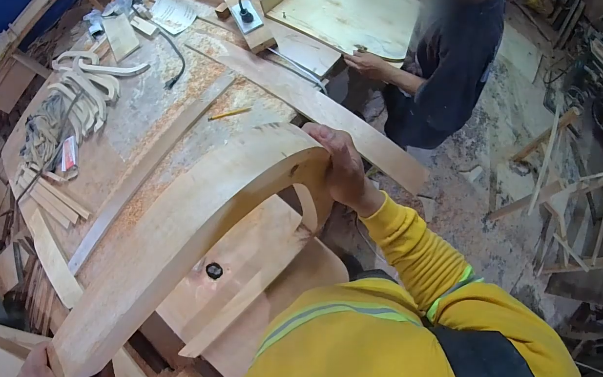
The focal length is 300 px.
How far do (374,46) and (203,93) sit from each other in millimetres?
554

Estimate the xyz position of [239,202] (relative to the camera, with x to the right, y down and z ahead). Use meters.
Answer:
(-0.045, 0.010, 0.215)

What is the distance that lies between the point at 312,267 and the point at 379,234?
358 millimetres

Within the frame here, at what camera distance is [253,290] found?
0.671m

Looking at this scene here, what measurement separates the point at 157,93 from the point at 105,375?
3.034 ft

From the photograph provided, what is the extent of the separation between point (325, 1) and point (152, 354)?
5.522 ft

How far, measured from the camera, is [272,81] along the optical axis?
2.809 feet

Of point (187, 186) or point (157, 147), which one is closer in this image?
point (187, 186)

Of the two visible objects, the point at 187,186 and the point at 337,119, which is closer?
the point at 187,186

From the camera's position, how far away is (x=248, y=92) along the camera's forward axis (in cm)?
86.1

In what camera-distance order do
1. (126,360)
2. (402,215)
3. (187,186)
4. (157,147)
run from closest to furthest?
(187,186) < (402,215) < (126,360) < (157,147)

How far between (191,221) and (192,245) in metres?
0.020

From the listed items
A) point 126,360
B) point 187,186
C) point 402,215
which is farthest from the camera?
point 126,360

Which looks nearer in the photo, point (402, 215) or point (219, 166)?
point (219, 166)

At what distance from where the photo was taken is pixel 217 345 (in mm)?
687

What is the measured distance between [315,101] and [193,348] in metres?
0.745

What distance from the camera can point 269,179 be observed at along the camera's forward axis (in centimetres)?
23.4

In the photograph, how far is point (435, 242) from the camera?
39.4cm

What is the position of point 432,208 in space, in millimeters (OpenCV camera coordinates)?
(682, 90, 1447)

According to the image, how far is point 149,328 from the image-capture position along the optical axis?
1.249 metres

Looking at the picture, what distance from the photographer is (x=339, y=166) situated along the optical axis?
0.332 meters

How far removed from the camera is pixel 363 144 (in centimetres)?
78.1

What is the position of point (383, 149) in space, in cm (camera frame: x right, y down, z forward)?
(21.5, -10.4, 76.4)
